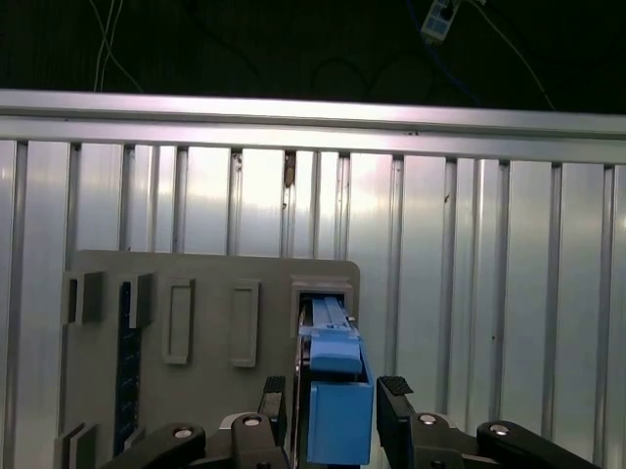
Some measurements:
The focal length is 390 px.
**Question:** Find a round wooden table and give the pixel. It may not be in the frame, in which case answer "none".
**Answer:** none

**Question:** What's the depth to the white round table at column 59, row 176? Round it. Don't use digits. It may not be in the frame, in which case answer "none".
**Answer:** none

